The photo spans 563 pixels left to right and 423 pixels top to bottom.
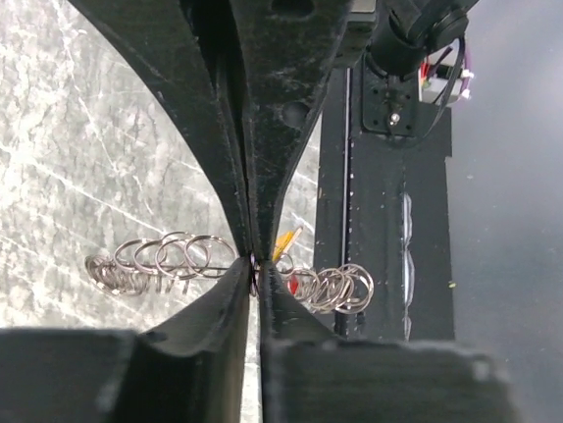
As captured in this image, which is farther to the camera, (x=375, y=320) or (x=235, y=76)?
(x=375, y=320)

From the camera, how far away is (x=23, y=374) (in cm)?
3.1

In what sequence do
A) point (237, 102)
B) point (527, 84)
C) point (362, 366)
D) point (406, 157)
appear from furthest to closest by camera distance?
point (527, 84) > point (406, 157) > point (237, 102) > point (362, 366)

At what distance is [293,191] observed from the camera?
0.416 meters

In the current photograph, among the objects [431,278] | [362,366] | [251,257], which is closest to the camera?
[362,366]

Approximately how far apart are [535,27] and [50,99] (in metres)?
0.618

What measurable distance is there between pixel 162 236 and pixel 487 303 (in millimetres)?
353

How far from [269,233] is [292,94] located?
59 mm

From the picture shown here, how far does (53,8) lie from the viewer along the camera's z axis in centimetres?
42.6

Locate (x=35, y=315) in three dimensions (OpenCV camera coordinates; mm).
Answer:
(-226, 96, 341)

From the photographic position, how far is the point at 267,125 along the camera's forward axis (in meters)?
0.097

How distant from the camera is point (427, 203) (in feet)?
1.425

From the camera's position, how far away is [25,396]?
1.17 inches

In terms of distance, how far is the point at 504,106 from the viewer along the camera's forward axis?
0.489 meters

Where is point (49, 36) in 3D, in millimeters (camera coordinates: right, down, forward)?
(-255, -192, 416)

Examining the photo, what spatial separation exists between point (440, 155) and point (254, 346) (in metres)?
0.439

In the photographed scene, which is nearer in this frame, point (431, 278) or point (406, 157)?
point (431, 278)

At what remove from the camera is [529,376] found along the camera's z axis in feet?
1.322

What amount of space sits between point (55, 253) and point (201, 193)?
15.1cm

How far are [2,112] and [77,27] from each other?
12.5 centimetres

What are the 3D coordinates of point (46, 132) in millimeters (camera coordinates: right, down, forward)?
(-242, -81, 387)

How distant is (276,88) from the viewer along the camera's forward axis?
87mm

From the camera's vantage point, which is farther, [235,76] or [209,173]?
[209,173]
